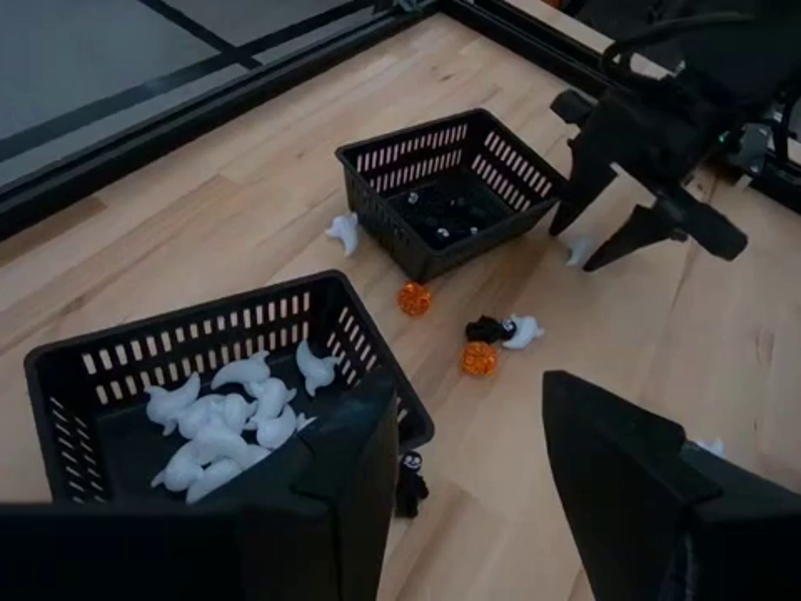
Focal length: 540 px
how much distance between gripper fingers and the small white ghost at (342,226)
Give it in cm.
31.1 cm

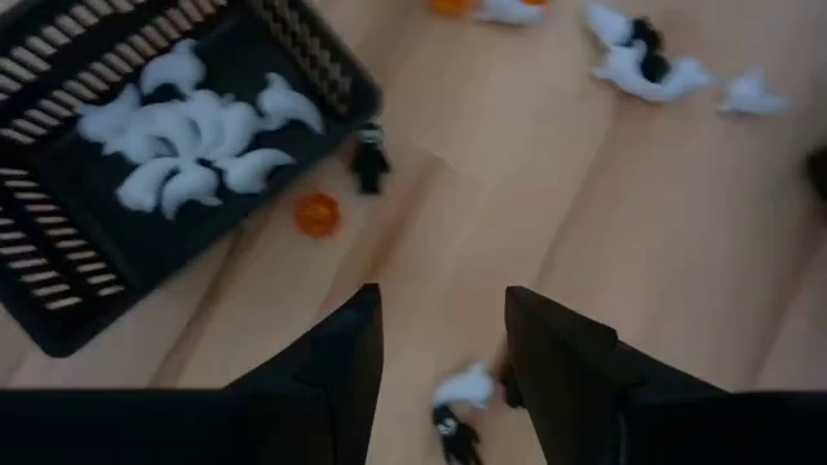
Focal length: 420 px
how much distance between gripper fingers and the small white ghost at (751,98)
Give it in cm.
23.2 cm

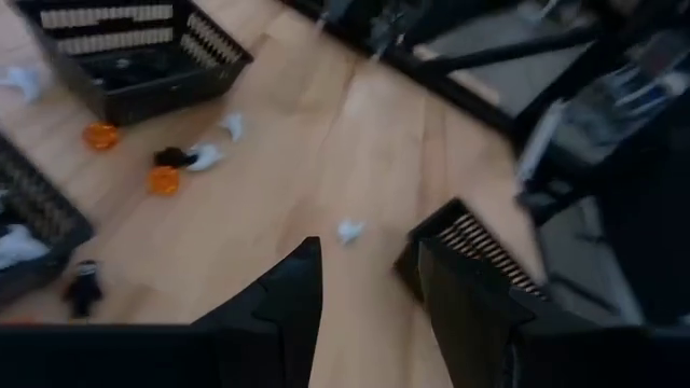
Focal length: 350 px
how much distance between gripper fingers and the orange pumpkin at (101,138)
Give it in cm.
27.5 cm

